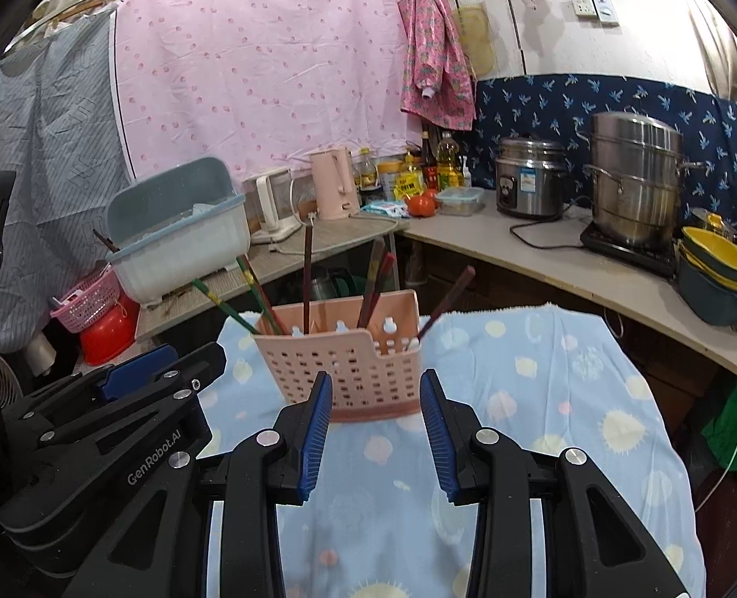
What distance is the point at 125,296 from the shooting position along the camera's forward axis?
2.239 feet

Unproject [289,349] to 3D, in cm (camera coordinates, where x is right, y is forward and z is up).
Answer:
(-8.5, 31.5, -5.4)

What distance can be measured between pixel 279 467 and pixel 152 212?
0.949 metres

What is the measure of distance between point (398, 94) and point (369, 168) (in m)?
0.390

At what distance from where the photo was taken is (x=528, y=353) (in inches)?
15.75

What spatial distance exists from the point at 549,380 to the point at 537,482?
0.358 m

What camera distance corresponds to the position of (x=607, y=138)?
0.454 m

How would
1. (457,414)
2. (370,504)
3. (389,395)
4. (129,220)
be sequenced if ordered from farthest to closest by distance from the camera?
1. (129,220)
2. (389,395)
3. (370,504)
4. (457,414)

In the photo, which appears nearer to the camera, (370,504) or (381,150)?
(370,504)

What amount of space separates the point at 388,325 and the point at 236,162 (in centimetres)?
81.4

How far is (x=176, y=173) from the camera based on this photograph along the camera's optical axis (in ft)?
2.202

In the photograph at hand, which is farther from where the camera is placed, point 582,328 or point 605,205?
point 605,205

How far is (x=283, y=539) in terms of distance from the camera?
0.234 metres

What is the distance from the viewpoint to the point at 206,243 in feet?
2.193

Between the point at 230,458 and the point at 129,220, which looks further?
the point at 129,220

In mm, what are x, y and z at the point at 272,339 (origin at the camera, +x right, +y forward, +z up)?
(-102, 310, -42)

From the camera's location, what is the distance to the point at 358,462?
1.028 feet

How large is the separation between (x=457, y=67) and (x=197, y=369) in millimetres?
1341

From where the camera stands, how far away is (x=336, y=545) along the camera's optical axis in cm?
22.6

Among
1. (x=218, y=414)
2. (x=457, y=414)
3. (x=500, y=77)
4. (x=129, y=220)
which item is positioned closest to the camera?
(x=457, y=414)

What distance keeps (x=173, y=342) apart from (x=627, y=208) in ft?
3.777

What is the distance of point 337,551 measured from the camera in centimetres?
22.0

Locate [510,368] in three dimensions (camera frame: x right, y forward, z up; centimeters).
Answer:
(20.0, 38.8, -9.8)
